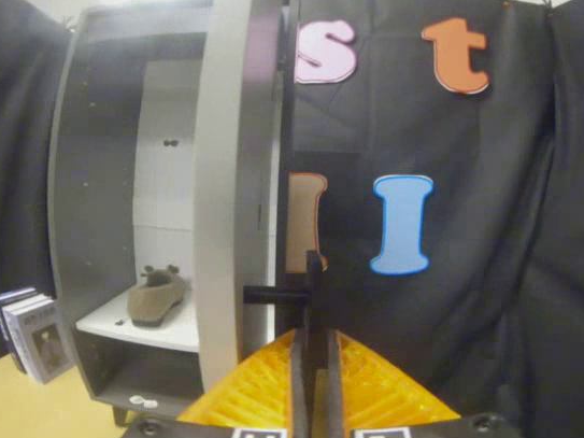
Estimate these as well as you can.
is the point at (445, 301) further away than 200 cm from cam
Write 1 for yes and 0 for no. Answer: 0
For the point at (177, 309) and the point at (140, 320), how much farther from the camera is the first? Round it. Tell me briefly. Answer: Close to 12 cm.
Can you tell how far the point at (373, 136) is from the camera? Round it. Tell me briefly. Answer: It's about 78 cm away.
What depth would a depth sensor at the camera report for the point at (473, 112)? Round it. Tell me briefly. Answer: 70 cm from the camera.
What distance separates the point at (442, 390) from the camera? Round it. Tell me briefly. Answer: Roughly 87 cm from the viewpoint.
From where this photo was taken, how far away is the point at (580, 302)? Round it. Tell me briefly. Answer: That's 57 cm.
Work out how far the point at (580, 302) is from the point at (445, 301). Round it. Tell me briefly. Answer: About 34 cm apart.
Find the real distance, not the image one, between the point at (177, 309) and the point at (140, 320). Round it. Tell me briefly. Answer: 12 cm or so.
